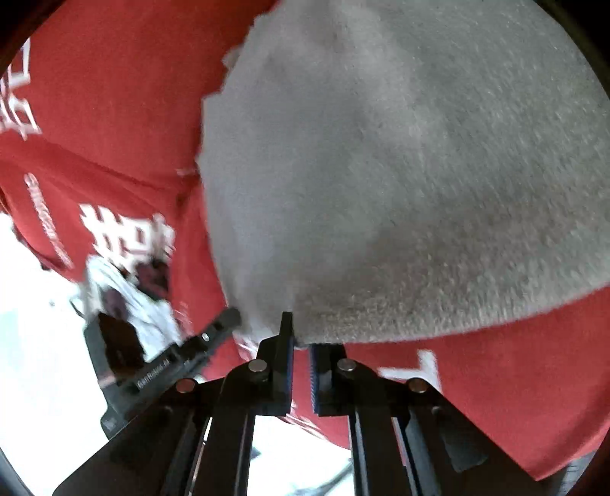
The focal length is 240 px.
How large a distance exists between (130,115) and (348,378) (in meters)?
0.334

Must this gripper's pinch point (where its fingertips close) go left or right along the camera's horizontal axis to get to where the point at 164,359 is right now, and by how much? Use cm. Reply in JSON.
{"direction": "left", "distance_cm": 12.0}

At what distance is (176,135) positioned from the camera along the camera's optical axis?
0.276 metres

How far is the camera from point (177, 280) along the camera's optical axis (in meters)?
0.541

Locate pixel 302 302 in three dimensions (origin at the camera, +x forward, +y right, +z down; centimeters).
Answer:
(12.9, 0.2, 2.3)

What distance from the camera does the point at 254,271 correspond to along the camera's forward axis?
0.570ft

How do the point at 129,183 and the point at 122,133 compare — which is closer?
the point at 122,133

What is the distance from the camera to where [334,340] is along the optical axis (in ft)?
0.345

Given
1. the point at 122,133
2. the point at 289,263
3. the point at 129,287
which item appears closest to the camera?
the point at 289,263

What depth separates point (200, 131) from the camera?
1.005 ft

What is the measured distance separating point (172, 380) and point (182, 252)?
0.356 m

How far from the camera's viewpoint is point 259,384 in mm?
75

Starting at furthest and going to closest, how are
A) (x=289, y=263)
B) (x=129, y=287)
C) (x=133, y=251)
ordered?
(x=129, y=287) > (x=133, y=251) > (x=289, y=263)

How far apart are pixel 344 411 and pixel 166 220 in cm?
52.4

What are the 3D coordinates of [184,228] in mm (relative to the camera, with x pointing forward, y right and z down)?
(457, -241, -67)

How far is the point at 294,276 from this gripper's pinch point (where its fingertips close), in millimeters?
28

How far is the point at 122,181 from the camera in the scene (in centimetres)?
31.2

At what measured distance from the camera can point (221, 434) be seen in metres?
0.049

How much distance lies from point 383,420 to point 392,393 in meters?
0.018

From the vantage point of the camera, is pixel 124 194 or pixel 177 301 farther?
pixel 177 301

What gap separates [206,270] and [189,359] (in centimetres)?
23.7

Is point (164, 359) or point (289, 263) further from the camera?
point (164, 359)

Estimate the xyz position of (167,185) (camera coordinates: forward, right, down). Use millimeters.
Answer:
(387, -249, -142)

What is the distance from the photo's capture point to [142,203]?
397 mm

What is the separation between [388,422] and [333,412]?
22 mm

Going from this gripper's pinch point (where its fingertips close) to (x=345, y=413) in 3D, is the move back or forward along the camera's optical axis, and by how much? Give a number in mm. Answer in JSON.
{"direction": "back", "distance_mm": 62}

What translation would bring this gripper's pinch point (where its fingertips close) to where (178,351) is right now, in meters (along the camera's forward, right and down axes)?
(0.060, -0.114, 0.050)
